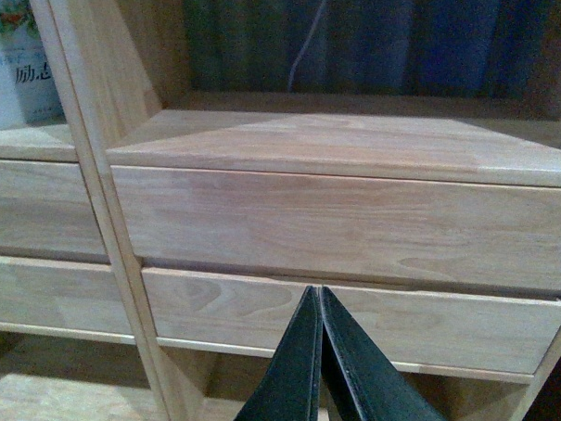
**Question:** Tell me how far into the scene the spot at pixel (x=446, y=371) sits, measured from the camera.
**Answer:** About 52.2 centimetres from the camera.

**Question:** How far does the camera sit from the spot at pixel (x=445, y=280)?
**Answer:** Depth: 43.8 centimetres.

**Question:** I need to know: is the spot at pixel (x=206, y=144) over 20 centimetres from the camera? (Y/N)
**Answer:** Y.

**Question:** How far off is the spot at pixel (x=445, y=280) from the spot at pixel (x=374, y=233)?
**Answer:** About 11.1 centimetres apart.

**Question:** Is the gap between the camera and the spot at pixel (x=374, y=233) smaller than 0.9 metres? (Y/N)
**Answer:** Y.

